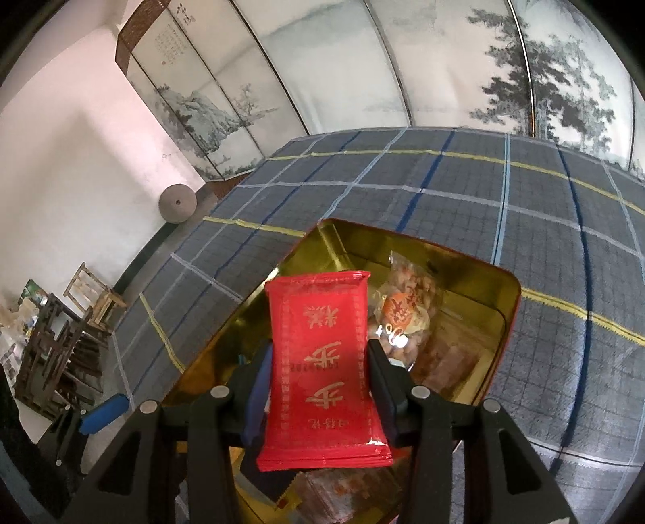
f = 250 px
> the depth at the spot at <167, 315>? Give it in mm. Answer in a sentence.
In this image, the depth of the spot at <167, 315> is roughly 325 mm.
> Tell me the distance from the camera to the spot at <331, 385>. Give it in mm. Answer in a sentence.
The range from the camera to the spot at <331, 385> is 110 mm.
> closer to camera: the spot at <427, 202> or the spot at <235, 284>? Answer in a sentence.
In this photo, of the spot at <427, 202> and the spot at <235, 284>, the one closer to the camera is the spot at <427, 202>.
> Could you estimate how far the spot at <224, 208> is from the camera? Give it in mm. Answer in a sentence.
In camera coordinates, the spot at <224, 208> has a depth of 482 mm.
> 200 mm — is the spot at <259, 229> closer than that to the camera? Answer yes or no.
No.
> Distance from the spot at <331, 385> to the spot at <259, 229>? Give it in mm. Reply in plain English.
Straight-line distance, the spot at <259, 229> to the spot at <331, 385>: 293 mm.
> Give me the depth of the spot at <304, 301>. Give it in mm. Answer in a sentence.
In camera coordinates, the spot at <304, 301> has a depth of 129 mm.
